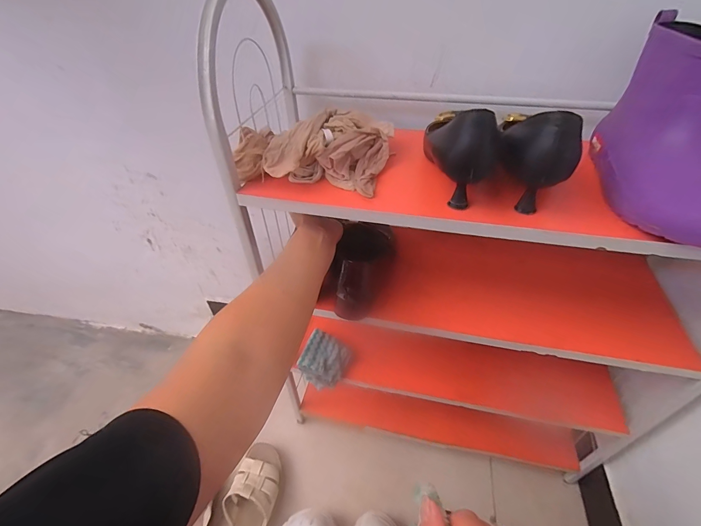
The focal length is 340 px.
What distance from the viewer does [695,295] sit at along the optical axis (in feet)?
1.669

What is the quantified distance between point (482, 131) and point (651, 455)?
63.0 cm

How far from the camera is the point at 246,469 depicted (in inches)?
28.27

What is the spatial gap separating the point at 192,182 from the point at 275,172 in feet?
1.441

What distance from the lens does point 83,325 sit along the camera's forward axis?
4.127ft

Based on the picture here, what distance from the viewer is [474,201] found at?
433mm

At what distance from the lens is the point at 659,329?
480 millimetres

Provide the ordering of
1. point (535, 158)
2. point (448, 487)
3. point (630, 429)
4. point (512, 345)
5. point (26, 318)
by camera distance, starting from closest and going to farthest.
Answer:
point (535, 158), point (512, 345), point (630, 429), point (448, 487), point (26, 318)

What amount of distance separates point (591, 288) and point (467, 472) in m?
0.495

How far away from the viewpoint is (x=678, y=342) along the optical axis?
1.516 ft

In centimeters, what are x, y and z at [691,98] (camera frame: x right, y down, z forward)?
(32.4, -15.6, 32.5)

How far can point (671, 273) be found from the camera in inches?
22.04

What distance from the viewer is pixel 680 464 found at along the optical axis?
0.514 metres

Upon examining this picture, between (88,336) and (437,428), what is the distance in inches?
48.79

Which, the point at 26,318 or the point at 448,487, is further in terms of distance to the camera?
the point at 26,318

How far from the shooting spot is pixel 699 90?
12.59 inches

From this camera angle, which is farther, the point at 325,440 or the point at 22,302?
the point at 22,302

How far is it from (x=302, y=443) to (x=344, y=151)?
0.708 m

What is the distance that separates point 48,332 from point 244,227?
128.5 cm

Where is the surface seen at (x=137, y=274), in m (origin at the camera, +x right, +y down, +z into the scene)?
(-0.632, 0.036, 1.012)

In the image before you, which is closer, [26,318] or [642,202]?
[642,202]

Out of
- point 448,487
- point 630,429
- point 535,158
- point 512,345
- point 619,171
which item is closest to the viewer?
point 535,158

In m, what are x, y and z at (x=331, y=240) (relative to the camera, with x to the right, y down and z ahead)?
(-0.024, -0.029, 0.442)
